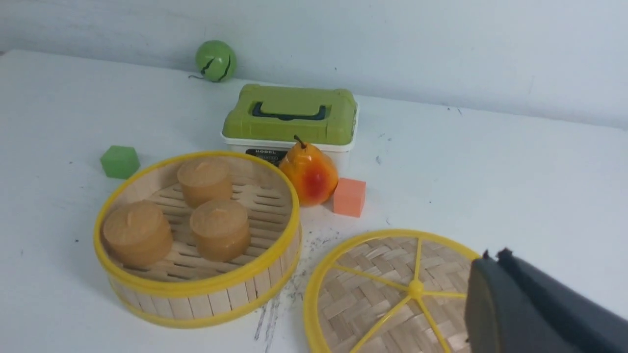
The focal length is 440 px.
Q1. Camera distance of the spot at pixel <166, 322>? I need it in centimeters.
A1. 45.9 cm

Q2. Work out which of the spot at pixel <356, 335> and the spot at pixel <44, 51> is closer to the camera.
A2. the spot at pixel <356, 335>

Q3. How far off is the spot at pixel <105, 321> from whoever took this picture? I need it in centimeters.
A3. 47.1 cm

